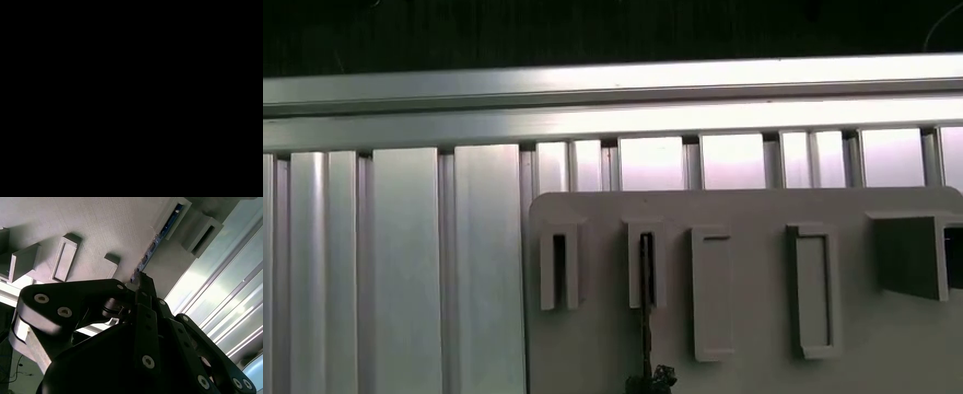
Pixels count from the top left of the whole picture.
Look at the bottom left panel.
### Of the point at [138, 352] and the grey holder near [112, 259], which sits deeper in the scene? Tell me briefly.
The grey holder near [112, 259] is further.

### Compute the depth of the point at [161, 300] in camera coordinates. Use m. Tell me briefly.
It's 0.135m away.

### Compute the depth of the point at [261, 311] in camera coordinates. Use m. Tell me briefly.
Roughly 0.223m.

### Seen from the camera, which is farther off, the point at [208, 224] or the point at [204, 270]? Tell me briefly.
It's the point at [204, 270].

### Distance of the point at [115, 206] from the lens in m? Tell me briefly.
Roughly 0.158m.

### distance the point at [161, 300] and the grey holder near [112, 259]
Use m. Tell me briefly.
Straight line: 0.078m.

